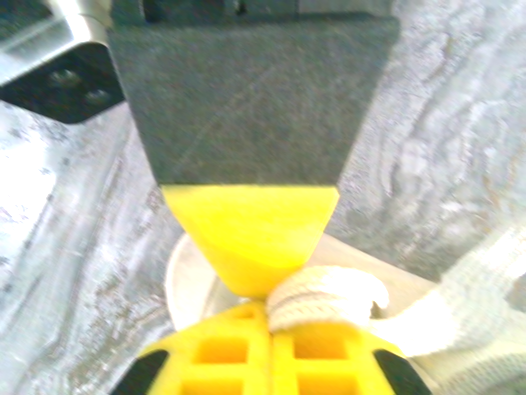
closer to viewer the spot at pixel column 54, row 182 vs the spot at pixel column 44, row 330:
The spot at pixel column 44, row 330
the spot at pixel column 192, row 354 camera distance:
6.3 cm
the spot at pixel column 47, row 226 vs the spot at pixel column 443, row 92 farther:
The spot at pixel column 47, row 226
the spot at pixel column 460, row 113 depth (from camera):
18.7 cm
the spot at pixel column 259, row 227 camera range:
6.6 cm
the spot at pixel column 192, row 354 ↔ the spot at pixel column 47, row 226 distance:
39.9 cm
